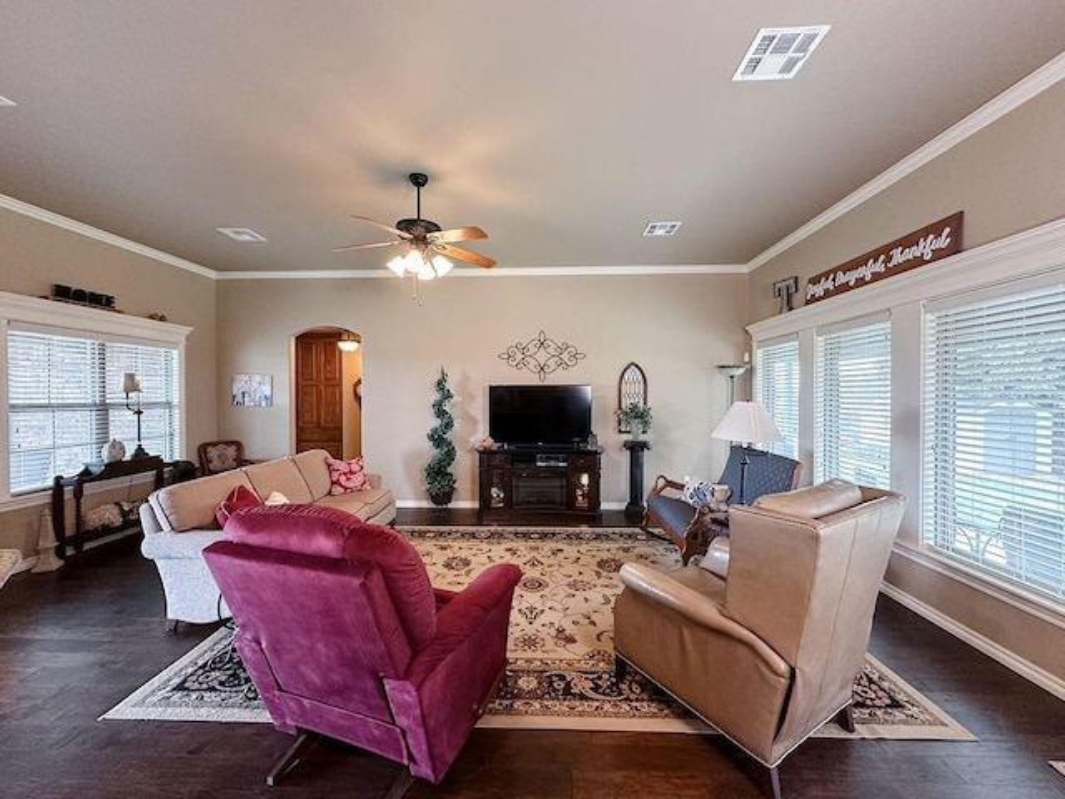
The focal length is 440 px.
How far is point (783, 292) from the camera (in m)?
4.576
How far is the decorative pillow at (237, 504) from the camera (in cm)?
289.6
